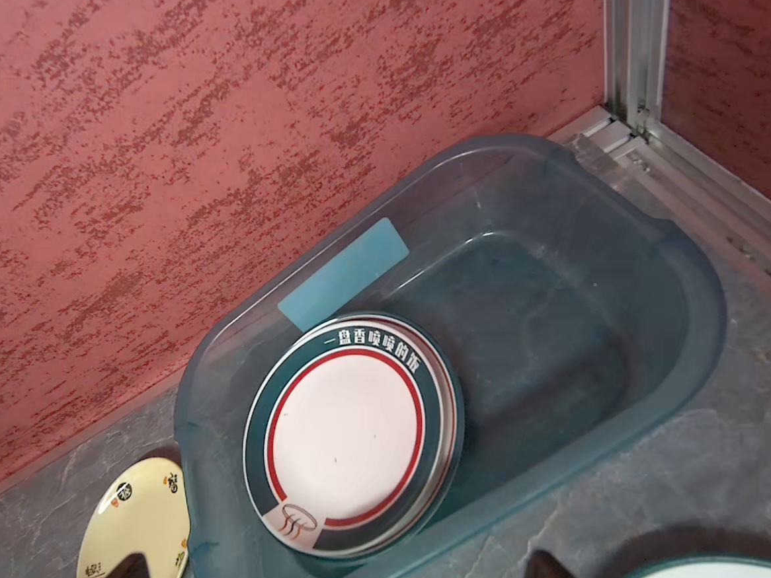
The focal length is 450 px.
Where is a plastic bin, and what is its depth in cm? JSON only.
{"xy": [568, 299], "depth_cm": 35.0}
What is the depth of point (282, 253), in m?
0.482
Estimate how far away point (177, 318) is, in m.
0.512
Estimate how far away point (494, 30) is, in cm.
37.3
